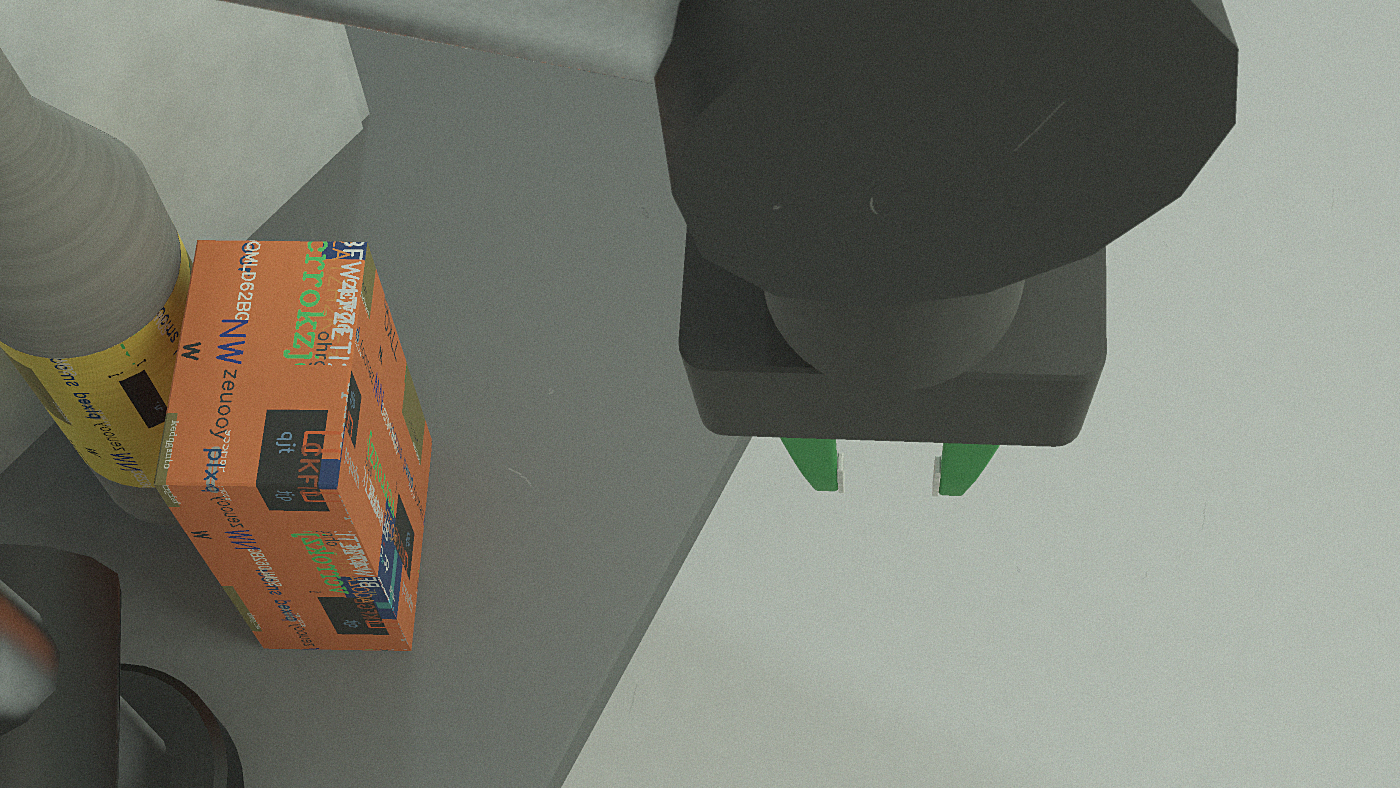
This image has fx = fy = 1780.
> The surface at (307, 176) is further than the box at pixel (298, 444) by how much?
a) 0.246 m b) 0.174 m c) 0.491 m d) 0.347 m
a
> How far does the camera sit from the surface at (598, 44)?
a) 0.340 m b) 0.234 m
b
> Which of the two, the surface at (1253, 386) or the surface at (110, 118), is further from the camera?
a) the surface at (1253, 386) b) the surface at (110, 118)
a
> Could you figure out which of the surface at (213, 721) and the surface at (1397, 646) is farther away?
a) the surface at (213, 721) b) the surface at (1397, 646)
b
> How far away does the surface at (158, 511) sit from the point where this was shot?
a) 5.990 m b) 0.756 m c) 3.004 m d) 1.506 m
b
